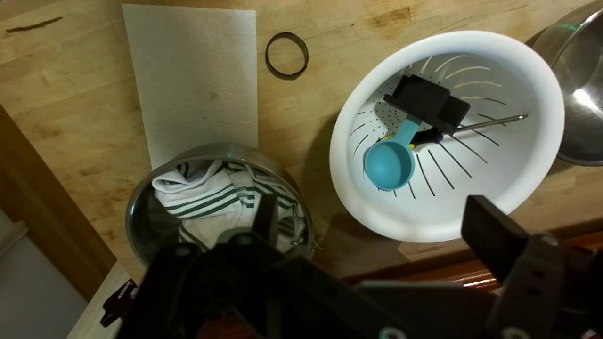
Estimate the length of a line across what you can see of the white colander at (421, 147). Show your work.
Physical span ≈ 26.1 cm
Edge pixels: (336, 190), (556, 80)
Span in pixels = sqrt((556 - 336)^2 + (190 - 80)^2) = 246 px
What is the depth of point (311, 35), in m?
0.485
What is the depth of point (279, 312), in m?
0.099
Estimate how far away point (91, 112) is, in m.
0.540
